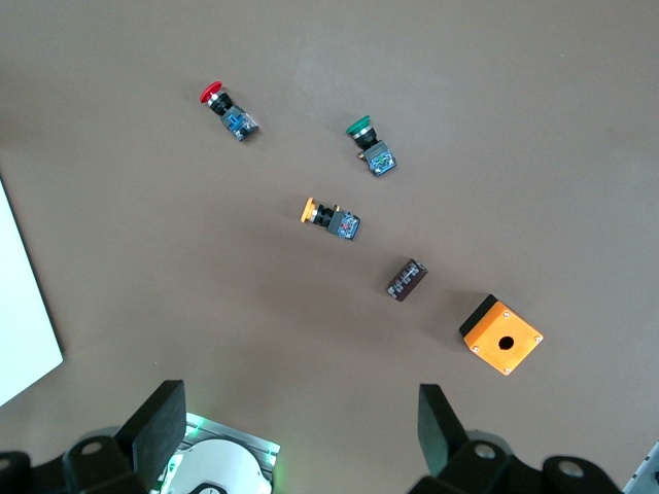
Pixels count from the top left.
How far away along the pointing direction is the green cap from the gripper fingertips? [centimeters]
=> I'd say 39.7 centimetres.
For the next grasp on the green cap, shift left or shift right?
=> Going by the photo, right.
